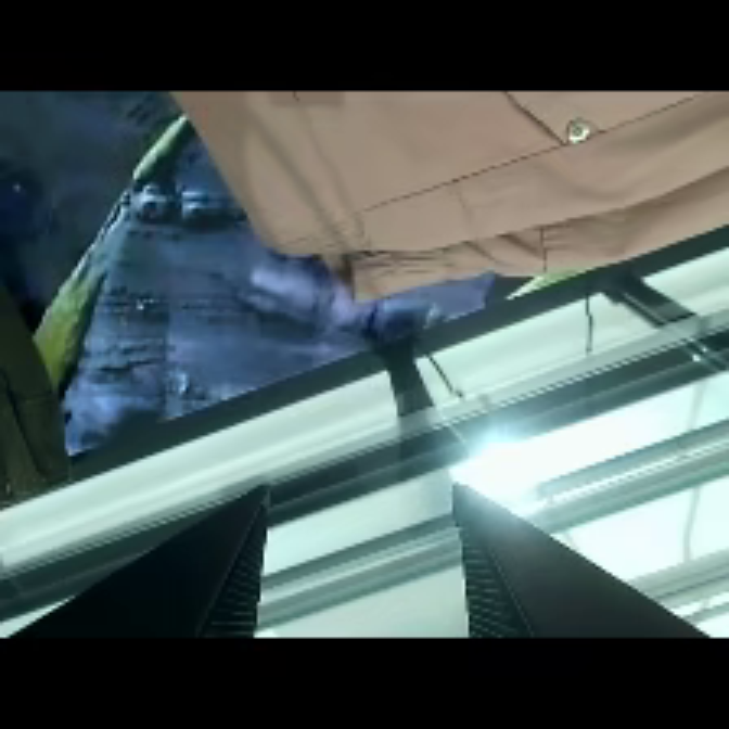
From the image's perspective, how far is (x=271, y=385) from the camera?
0.38 meters

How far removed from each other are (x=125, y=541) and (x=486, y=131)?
0.27m

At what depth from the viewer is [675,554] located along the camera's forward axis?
39.8 centimetres

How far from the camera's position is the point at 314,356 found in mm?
375

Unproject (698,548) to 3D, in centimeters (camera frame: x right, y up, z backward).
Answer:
(18.2, -8.7, -39.6)

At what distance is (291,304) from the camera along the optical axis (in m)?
0.37

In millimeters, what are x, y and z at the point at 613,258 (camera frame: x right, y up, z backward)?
(122, 53, -350)

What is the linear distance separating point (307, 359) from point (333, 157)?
96 mm

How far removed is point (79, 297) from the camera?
1.195ft

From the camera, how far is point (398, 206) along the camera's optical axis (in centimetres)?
34.0

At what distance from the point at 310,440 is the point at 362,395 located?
3.6cm

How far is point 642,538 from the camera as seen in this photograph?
0.40m

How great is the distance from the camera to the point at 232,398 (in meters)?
0.38

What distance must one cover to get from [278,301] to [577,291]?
139 mm

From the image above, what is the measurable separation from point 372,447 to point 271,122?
0.532 feet

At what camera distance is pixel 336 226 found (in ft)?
1.13

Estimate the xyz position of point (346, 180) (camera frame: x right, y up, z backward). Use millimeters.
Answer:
(3, 85, -336)

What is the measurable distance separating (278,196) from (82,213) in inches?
3.51
